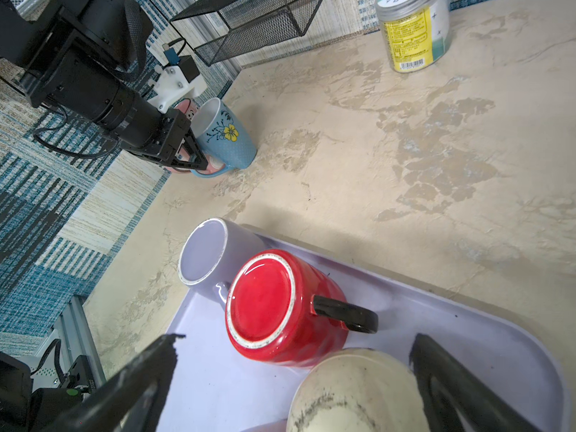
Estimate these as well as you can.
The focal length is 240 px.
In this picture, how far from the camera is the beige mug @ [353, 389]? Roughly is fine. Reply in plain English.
It's about 13 centimetres away.
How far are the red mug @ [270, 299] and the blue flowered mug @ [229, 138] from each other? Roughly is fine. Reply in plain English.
Somewhere around 29 centimetres.
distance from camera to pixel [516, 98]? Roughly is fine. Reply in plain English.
About 25 centimetres from the camera.
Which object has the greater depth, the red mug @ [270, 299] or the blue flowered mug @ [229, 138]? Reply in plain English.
I think the blue flowered mug.
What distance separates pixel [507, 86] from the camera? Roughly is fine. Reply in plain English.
Around 26 centimetres.
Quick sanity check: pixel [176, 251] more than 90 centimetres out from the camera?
nope
